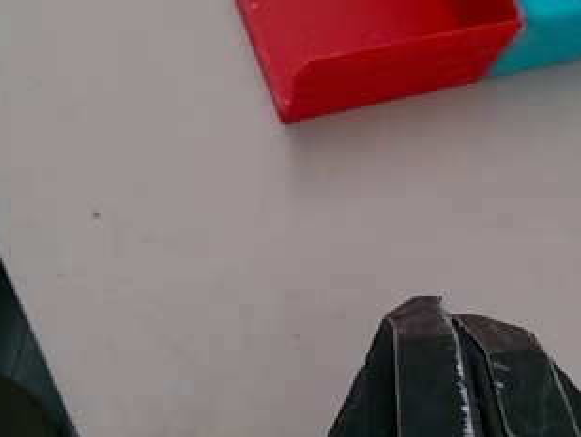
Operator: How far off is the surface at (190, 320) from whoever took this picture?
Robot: 19.5 centimetres
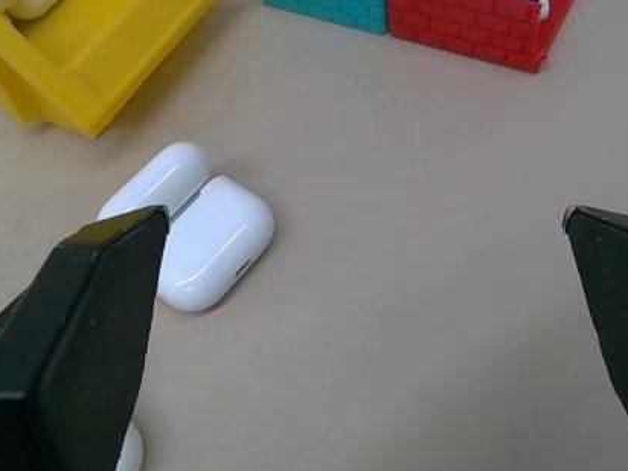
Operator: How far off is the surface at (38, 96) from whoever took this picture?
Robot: 24.4 centimetres
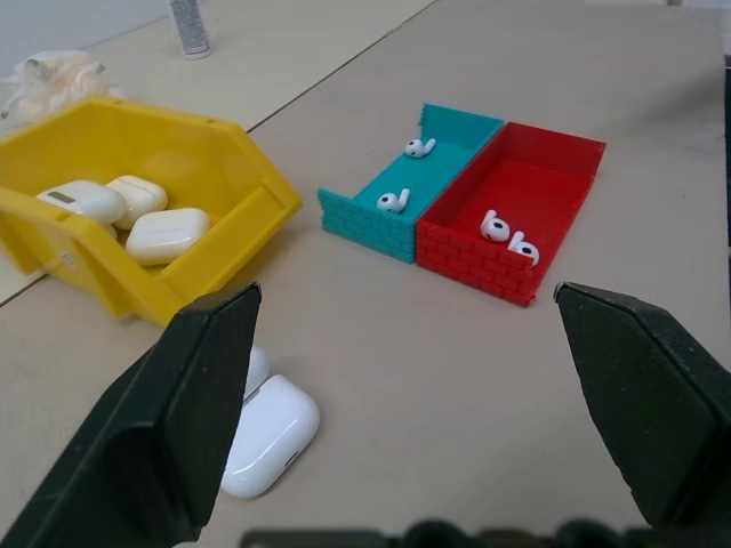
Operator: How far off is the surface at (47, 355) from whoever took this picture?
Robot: 24.0 centimetres
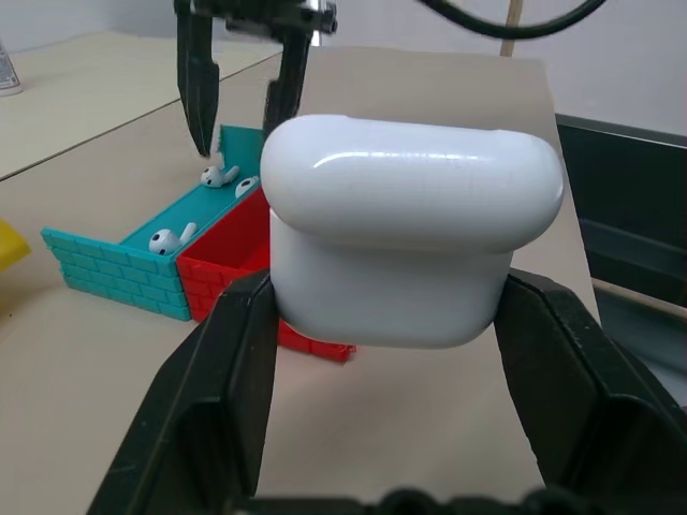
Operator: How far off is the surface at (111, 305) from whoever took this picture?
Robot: 19.0 centimetres
